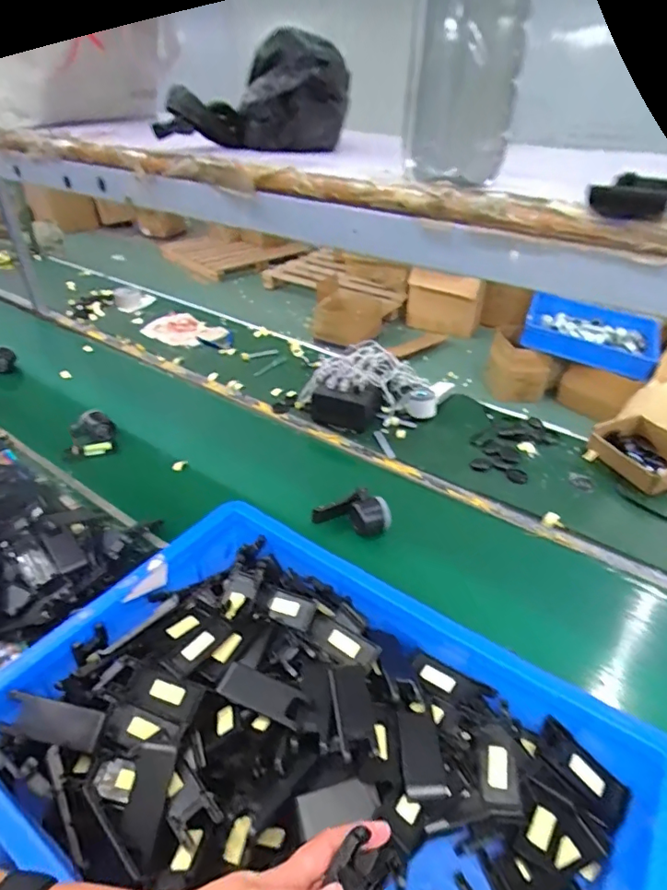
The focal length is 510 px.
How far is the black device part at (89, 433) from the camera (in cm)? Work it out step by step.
Endpoints: (70, 432), (117, 432)
True size ≈ 10.0 cm
Size in pixels = 117 - 70 = 47 px
Depth = focal length · true size / size in pixels = 510 · 10.0 / 47 = 108.5 cm
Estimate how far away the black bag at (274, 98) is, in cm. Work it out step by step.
Endpoints: (169, 89), (348, 106)
True size ≈ 15.8 cm
Size in pixels = √((348 - 169)² + (106 - 89)²) = 180 px
Depth = focal length · true size / size in pixels = 510 · 15.8 / 180 = 44.8 cm
